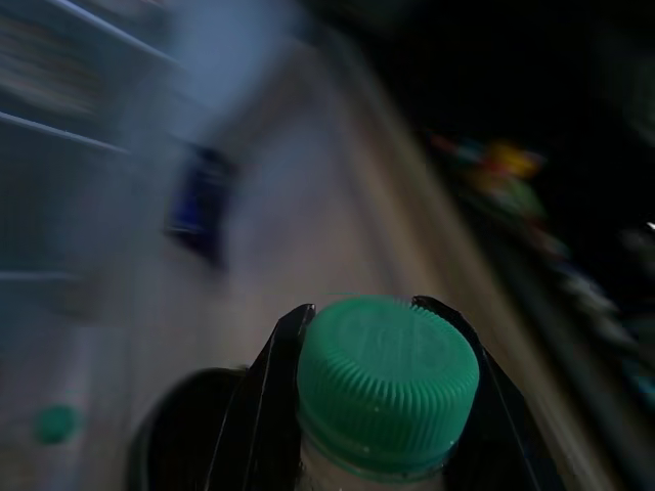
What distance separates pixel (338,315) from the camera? 7.4 cm
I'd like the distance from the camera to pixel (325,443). 6.4 cm
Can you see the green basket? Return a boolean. False
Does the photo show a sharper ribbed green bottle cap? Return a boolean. True
